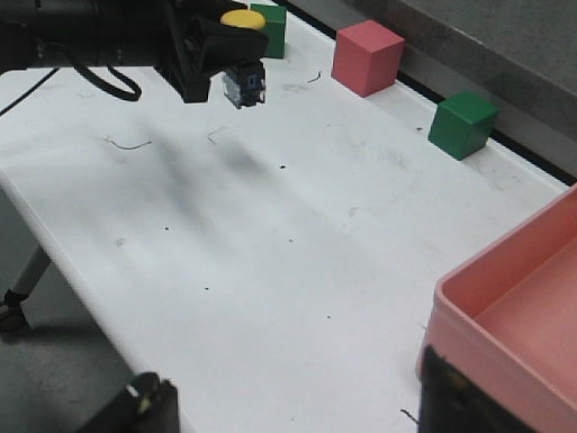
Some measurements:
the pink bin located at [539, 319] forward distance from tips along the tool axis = 33.4 centimeters
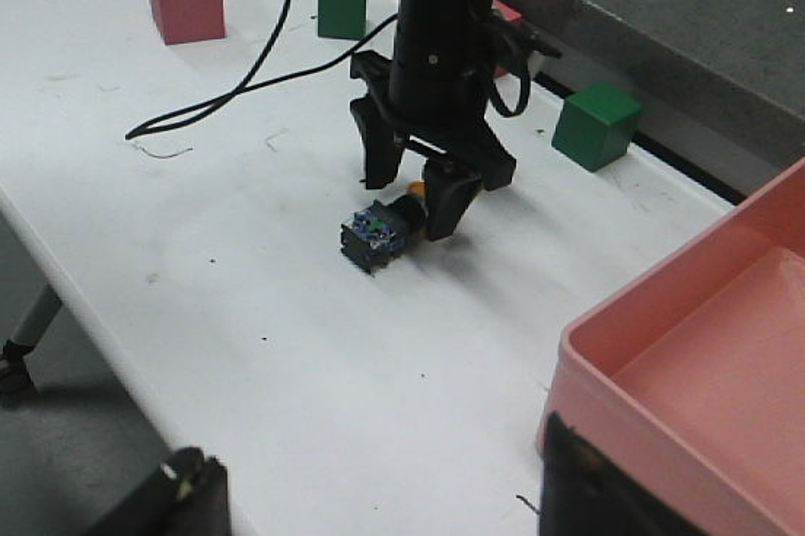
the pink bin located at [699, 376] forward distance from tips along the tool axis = 33.5 centimeters
